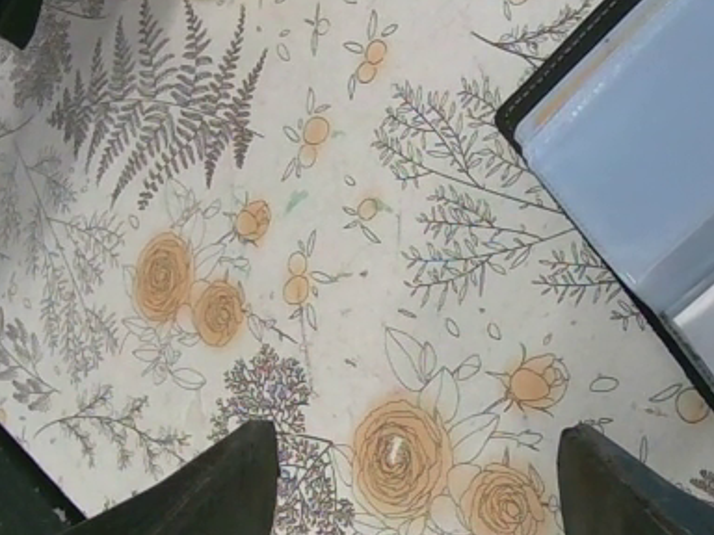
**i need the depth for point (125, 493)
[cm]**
34.6 cm

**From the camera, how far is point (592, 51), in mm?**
233 mm

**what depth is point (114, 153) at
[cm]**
39.2 cm

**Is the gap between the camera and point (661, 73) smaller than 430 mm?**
Yep

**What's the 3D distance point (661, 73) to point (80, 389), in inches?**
11.3 in

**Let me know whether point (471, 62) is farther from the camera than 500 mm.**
Nope

